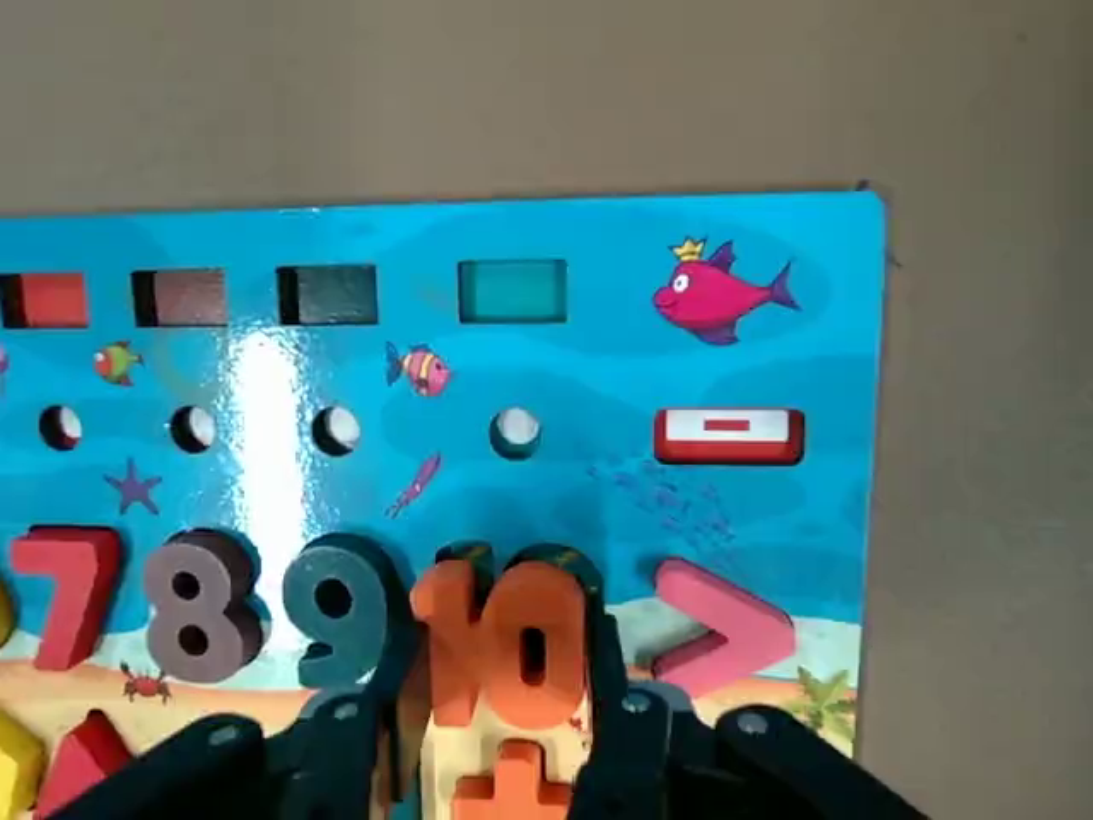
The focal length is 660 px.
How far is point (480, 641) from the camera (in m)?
0.148
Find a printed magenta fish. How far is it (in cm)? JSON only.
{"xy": [704, 299], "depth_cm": 14.6}
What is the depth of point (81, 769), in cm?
18.3
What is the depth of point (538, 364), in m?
0.153
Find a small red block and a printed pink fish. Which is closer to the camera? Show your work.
Small red block: pixel (93, 752), depth ≈ 18.2 cm
Printed pink fish: pixel (427, 371), depth ≈ 15.7 cm
Compare the depths: 15.7 < 18.2
Closer: printed pink fish
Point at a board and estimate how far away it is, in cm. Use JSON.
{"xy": [617, 392], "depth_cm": 15.2}
